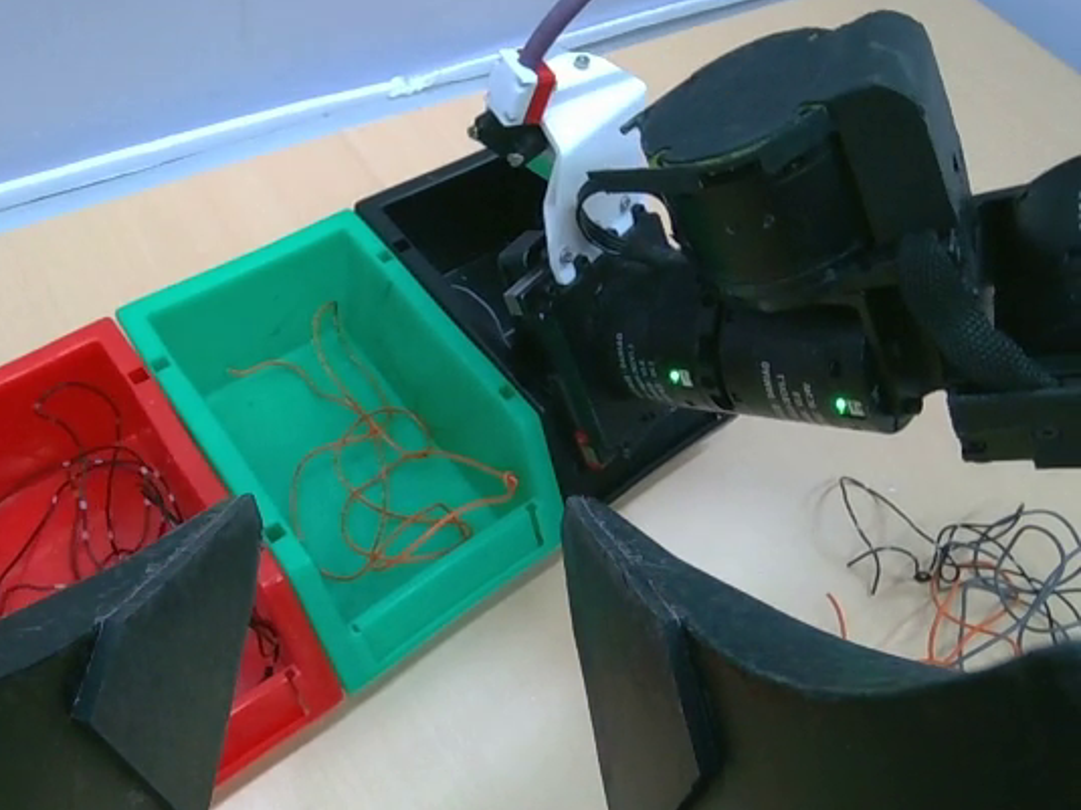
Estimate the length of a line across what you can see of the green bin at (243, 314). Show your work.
Real size ~ 18.3 cm
Edge pixels: (256, 252), (474, 604)
Size in pixels = sqrt((474 - 256)**2 + (604 - 252)**2) = 414 px
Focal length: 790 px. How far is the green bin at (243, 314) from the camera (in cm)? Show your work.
Distance from the camera = focal length * real size / size in pixels = 790 * 18.3 / 414 = 34.9 cm
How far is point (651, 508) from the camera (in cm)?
40.1
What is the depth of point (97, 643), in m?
0.082
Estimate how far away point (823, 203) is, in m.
0.201
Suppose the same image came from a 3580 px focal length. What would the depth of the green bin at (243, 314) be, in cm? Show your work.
Distance from the camera = focal length * real size / size in pixels = 3580 * 18.3 / 414 = 158.2 cm
